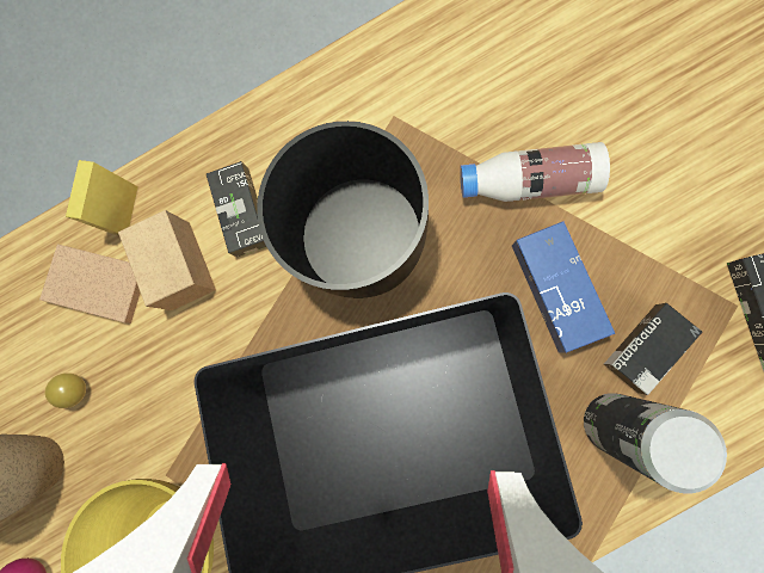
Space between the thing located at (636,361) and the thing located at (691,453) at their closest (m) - 0.009 meters
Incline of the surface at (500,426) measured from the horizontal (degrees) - 0 degrees
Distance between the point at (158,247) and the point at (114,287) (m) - 0.081 meters
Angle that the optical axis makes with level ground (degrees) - 81 degrees
